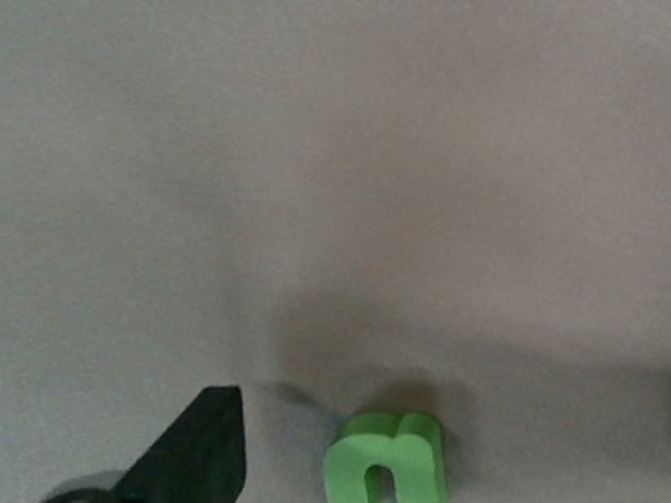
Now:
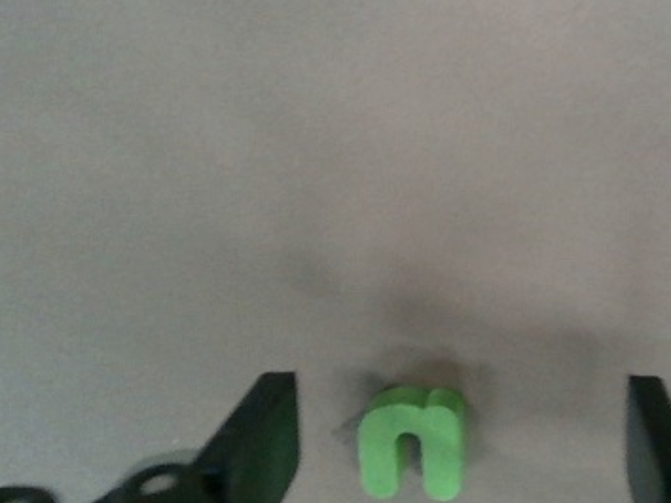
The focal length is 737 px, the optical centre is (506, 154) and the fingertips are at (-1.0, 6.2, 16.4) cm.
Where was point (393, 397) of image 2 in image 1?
[361, 425]
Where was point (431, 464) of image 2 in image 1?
[406, 498]
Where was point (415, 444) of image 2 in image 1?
[388, 477]
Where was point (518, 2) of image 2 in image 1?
out of view
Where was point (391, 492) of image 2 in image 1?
out of view
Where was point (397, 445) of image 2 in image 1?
[367, 478]
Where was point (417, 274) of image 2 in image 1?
[392, 288]
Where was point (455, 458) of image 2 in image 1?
[433, 491]
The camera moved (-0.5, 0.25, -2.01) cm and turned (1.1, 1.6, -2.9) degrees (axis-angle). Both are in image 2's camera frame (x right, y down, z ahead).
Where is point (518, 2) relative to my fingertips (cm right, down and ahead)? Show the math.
Same point in image 1: out of view, so can't triangulate
Estimated depth ≈ 15.1 cm
Right of the camera = (x − centre x) × depth / focal length = (518 − 506) × 15.1 / 737 = 0.2 cm
Down from the camera = (y − centre y) × depth / focal length = (2 − 154) × 15.1 / 737 = -3.1 cm
From the fingertips = (right, down, depth) − fingertips = (0.2, -3.1, 15.1) − (-1.0, 6.2, 16.4) = (1.2, -9.3, -1.3) cm
Between the fingers? no
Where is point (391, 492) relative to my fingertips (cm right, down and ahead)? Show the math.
Same point in image 1: out of view, so can't triangulate
Estimated depth ≈ 16.5 cm
Right of the camera = (x − centre x) × depth / focal length = (391 − 506) × 16.5 / 737 = -2.6 cm
Down from the camera = (y − centre y) × depth / focal length = (492 − 154) × 16.5 / 737 = 7.6 cm
From the fingertips = (right, down, depth) − fingertips = (-2.6, 7.6, 16.5) − (-1.0, 6.2, 16.4) = (-1.6, 1.4, 0.1) cm
Between the fingers? maybe
